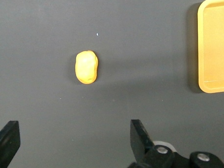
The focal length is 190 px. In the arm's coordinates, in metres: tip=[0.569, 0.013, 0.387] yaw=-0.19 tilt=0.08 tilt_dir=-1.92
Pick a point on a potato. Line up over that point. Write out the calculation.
Potato: pixel (86, 67)
Spot straight below the gripper: (85, 62)
Error right in the picture ≈ 0.002 m
Error up in the picture ≈ -0.013 m
Picture right, in the arm's axes = (cos(yaw), sin(yaw)) = (cos(-0.19), sin(-0.19)) = (0.982, -0.189)
Picture up, in the arm's axes = (-sin(yaw), cos(yaw)) = (0.189, 0.982)
Move = error right · picture right + error up · picture up = 0.002 · (0.982, -0.189) + (-0.013) · (0.189, 0.982) = (0.000, -0.013) m
Target = tip + move = (0.569, 0.013) + (0.000, -0.013) = (0.569, 0.000) m
Length of the move = √(0.000² + (-0.013)²) = 0.013 m
Lined up before moving (within 0.02 m)? 0.013 < 0.02, so yes
